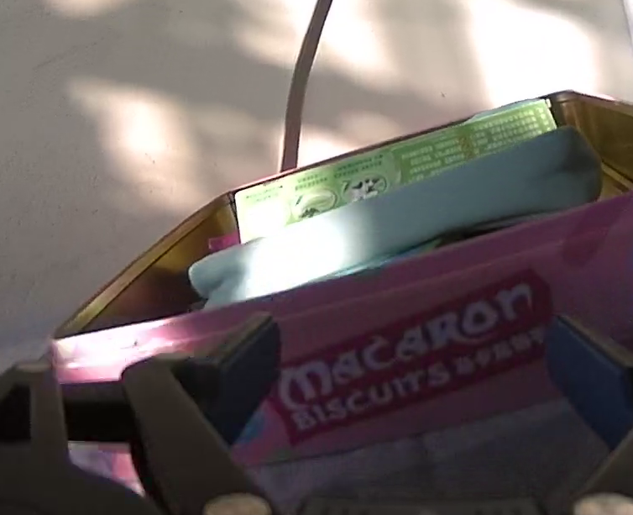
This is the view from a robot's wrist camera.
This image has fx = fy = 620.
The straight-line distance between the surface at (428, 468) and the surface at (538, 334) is 6.2 centimeters.
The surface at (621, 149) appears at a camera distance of 37.6 centimeters.
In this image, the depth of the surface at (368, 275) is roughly 21.1 centimeters.
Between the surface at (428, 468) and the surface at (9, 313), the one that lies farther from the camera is the surface at (9, 313).
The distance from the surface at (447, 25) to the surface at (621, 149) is 23.2 centimeters.
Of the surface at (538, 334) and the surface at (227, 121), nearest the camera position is the surface at (538, 334).
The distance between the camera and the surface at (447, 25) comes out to 53.8 centimeters.
